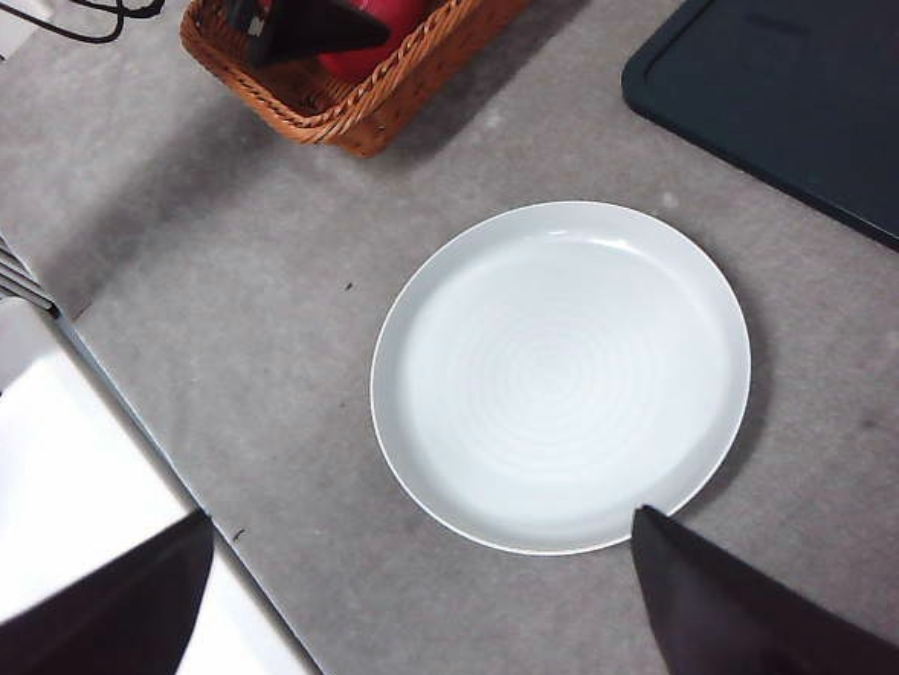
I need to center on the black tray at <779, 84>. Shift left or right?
right
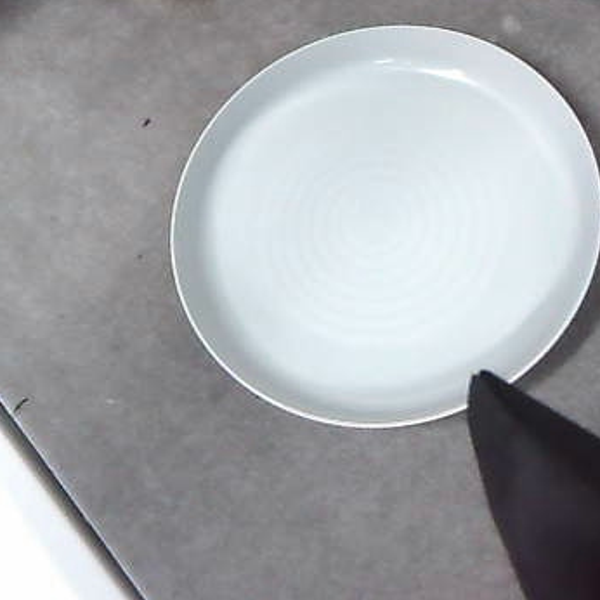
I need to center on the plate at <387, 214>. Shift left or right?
right
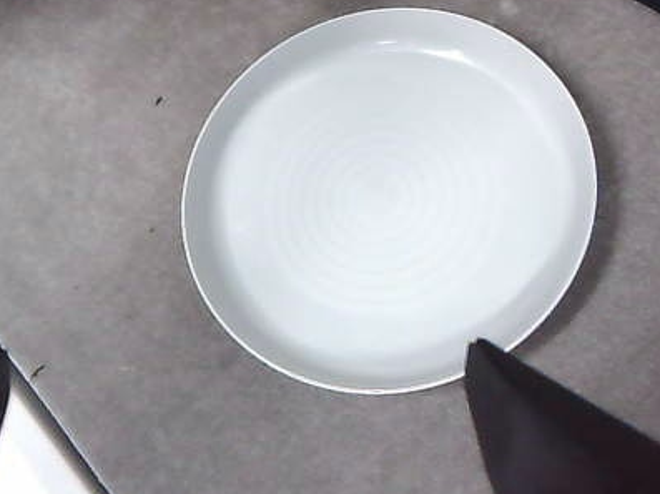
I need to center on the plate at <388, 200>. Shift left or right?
right
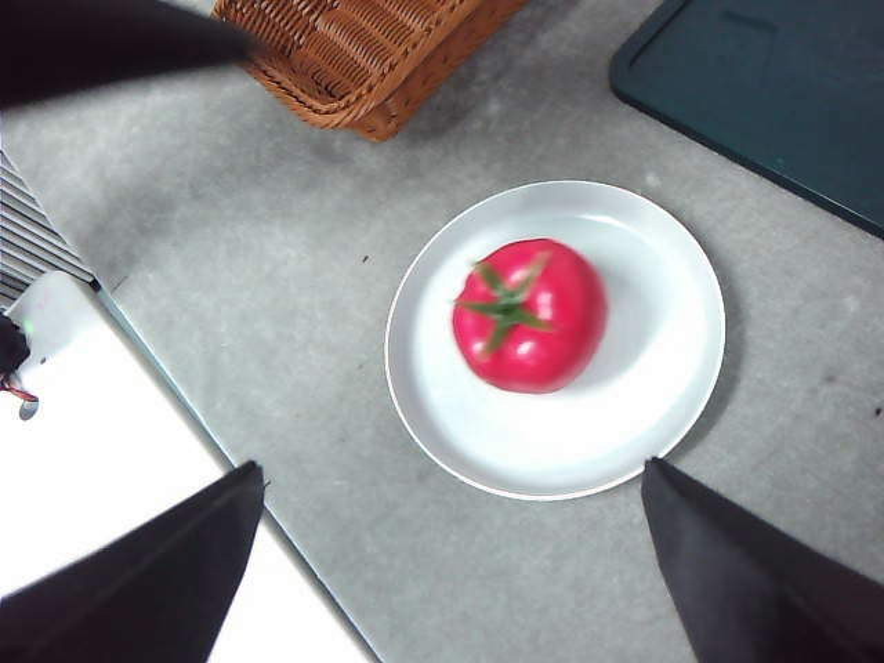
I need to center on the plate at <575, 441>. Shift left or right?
right
